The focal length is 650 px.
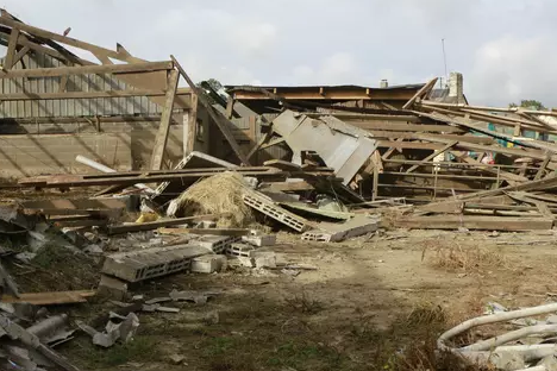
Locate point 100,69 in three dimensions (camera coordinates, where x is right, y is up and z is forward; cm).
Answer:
(-374, 243, 1368)

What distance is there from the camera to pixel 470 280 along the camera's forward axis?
7.78m

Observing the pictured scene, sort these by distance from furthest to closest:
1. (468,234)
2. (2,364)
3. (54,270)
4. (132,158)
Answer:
(132,158) → (468,234) → (54,270) → (2,364)

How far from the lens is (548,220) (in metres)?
12.7

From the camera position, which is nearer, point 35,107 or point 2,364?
point 2,364

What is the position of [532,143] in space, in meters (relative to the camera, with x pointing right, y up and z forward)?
(6.72, 1.10, 17.53)

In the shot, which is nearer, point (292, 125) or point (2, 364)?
point (2, 364)

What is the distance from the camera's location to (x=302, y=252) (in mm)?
9988

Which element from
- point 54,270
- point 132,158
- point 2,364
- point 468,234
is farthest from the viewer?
point 132,158

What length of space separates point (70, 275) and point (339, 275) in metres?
3.37

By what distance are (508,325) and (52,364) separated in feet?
11.6

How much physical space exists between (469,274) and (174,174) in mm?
6694

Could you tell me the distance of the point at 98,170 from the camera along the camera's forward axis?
53.0 feet

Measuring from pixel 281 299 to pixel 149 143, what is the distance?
37.8ft

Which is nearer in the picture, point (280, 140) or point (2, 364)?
point (2, 364)

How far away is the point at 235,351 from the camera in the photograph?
4896 mm

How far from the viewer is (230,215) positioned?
38.0 feet

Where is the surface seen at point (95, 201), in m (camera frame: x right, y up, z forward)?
(-2.70, -0.24, 9.50)

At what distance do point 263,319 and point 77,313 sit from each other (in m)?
1.66

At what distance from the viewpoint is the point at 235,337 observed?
5327 millimetres

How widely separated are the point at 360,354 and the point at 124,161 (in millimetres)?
13460

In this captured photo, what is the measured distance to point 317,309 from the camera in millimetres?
6252

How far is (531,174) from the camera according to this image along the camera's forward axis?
1704 cm
